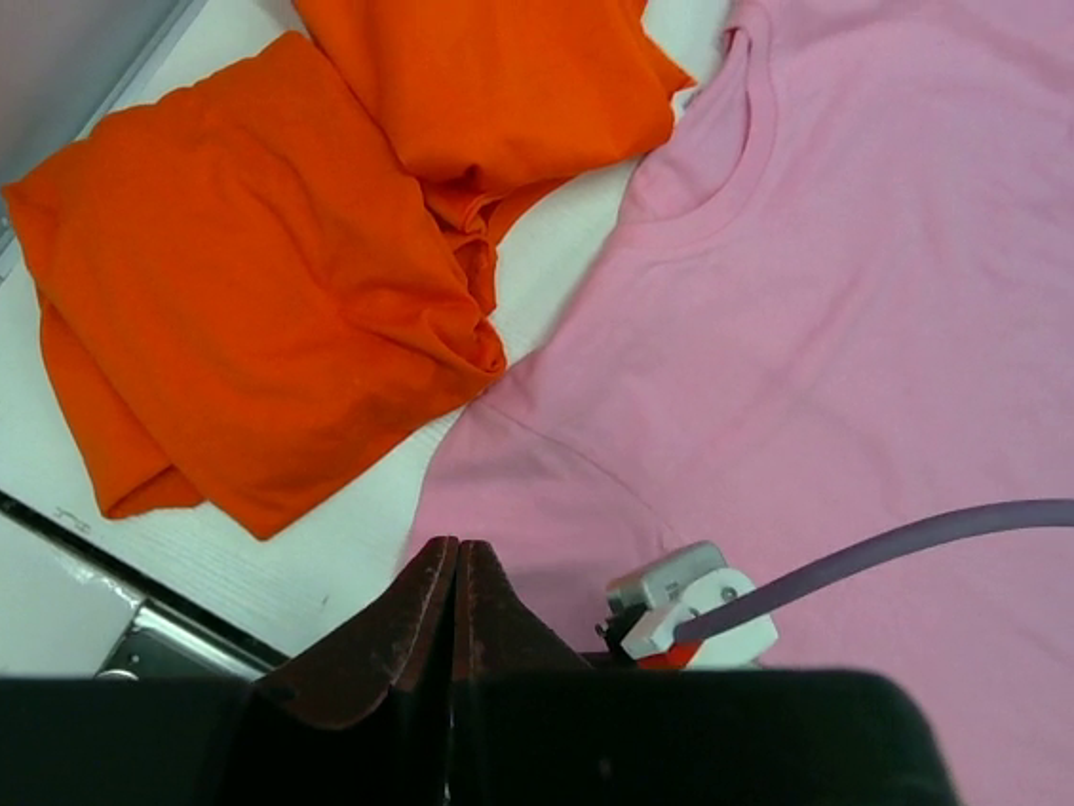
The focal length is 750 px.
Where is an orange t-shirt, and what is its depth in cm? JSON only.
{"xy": [261, 261], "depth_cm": 35.6}
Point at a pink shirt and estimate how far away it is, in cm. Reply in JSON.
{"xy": [827, 341], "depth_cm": 45.4}
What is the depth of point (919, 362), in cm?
46.5
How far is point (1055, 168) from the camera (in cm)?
48.3
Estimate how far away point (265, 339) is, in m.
0.36
